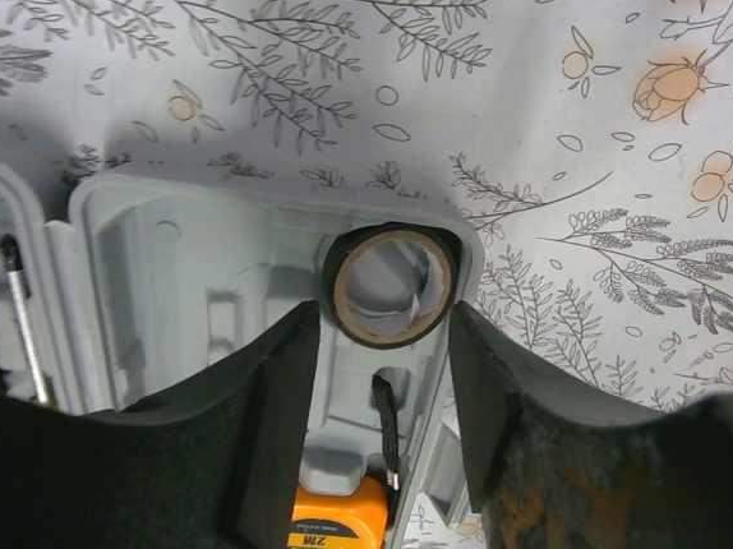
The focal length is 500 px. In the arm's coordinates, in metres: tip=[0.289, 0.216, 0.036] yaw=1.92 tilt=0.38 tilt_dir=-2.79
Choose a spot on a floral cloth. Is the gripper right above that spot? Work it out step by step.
Floral cloth: at (580, 90)
Where the gripper would land: (383, 277)
Error right in the image ≈ 0.059 m
Error up in the image ≈ 0.057 m
Image right, in the arm's axes = (cos(yaw), sin(yaw)) = (cos(1.92), sin(1.92)) = (-0.342, 0.940)
Image up, in the arm's axes = (-sin(yaw), cos(yaw)) = (-0.940, -0.342)
Move = error right × image right + error up × image up = 0.059 × (-0.342, 0.940) + 0.057 × (-0.940, -0.342) = (-0.074, 0.036) m
Target = tip + move = (0.289, 0.216) + (-0.074, 0.036) = (0.215, 0.252) m
Distance to move = √((-0.074)² + 0.036²) = 0.082 m
Lined up (within 0.02 m)? 0.082 ≥ 0.02, so no
